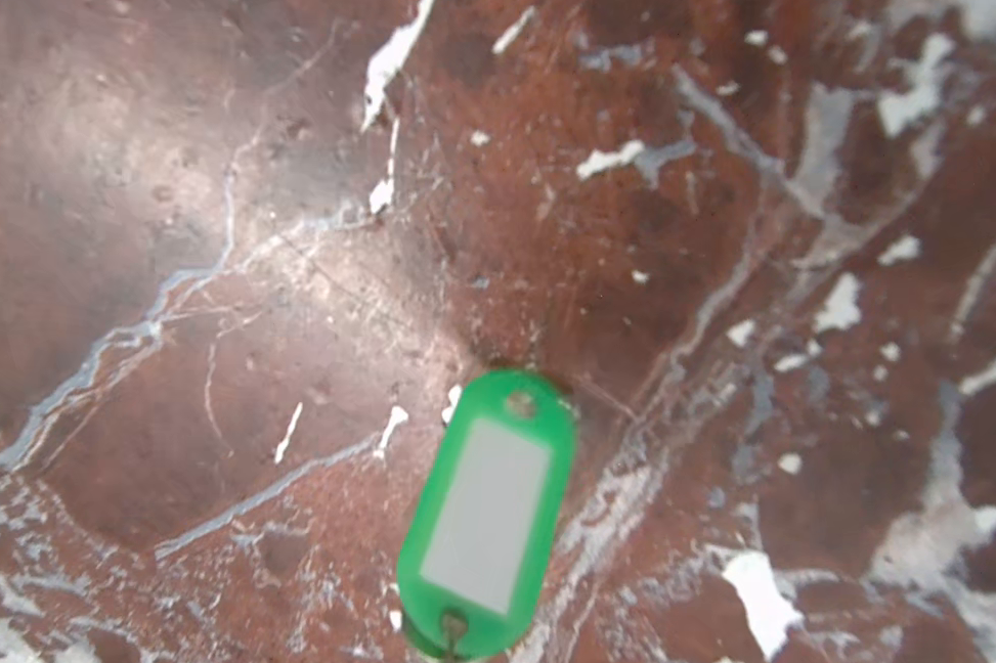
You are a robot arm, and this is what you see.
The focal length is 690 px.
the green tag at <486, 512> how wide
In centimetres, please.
Around 2.3cm, I'd say.
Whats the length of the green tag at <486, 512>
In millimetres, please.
My estimate is 42mm.
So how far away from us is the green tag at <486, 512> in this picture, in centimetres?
11.1cm or so.
